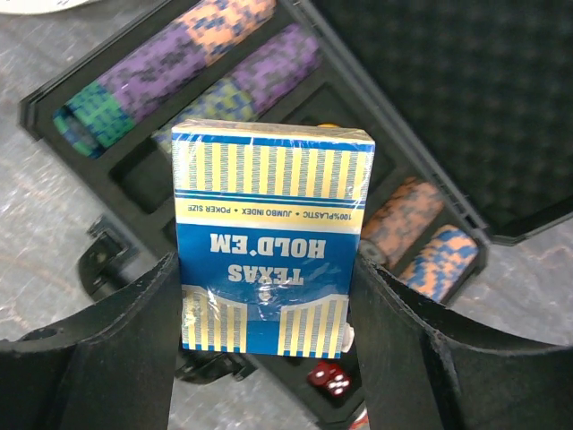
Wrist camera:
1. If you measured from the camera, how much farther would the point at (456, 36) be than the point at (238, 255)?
16.3 cm
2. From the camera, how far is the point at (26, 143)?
28.9 cm
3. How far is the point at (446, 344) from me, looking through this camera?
6.6 cm
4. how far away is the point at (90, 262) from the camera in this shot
27.5 cm
